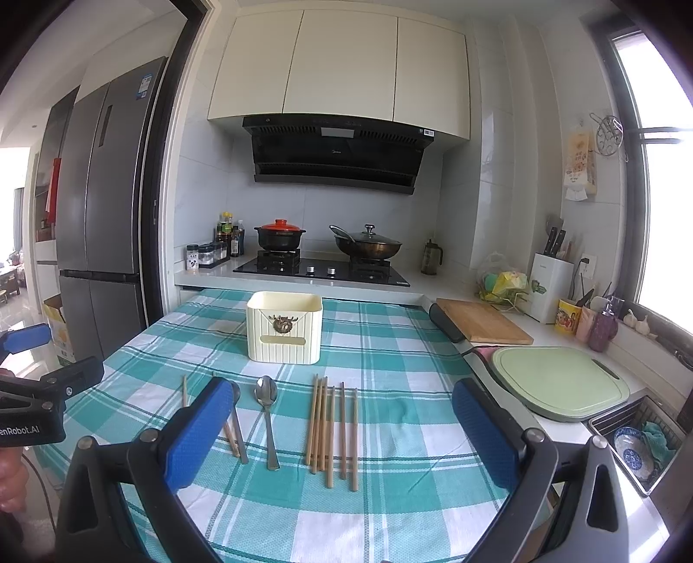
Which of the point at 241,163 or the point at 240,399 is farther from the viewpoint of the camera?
the point at 241,163

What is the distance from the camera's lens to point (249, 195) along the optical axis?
55.56 inches

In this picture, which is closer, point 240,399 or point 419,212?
point 240,399

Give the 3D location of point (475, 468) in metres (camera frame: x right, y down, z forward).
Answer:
(0.200, 0.252, 0.300)

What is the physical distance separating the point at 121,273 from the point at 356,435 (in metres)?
1.185

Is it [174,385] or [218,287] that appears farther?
[218,287]

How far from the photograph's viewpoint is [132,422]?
0.297 meters

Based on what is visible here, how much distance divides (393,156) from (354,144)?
20.9 cm

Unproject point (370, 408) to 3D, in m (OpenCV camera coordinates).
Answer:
(0.051, 0.195, 0.445)

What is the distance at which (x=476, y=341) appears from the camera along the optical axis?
1.914ft

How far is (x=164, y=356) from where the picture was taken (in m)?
0.499

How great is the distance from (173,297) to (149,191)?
458 millimetres

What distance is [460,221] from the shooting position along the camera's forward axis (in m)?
1.146

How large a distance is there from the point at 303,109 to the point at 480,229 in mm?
932

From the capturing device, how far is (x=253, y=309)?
51.3cm

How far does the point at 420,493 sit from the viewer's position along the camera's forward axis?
0.269 metres

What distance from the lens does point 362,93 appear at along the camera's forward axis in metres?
0.924

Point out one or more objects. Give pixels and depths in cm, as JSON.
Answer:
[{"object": "cream ribbed plastic holder box", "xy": [285, 332], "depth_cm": 53.3}]
